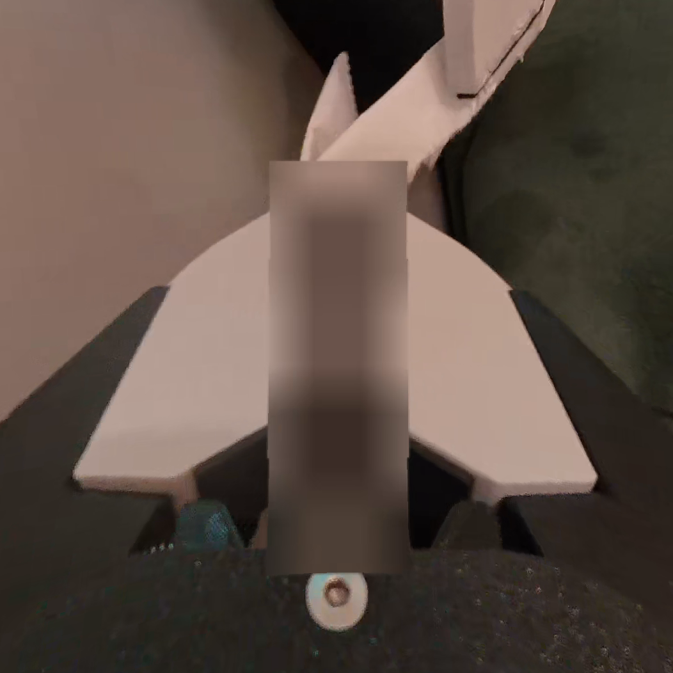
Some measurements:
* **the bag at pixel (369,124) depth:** 4.1 inches.
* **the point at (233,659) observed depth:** 2.0 inches.
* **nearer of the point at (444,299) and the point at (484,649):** The point at (484,649).
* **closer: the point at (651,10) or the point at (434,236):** The point at (434,236).
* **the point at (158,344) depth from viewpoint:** 3.3 inches.
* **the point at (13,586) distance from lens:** 2.3 inches.
